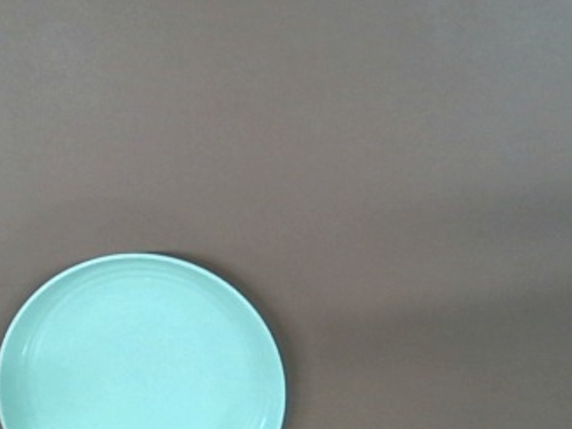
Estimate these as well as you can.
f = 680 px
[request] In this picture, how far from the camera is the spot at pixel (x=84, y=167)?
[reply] 44.4 centimeters
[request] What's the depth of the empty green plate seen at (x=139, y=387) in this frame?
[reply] 46.7 centimeters
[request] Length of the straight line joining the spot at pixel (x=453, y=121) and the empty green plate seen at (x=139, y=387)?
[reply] 27.9 centimeters
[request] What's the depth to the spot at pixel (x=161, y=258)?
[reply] 43.4 centimeters
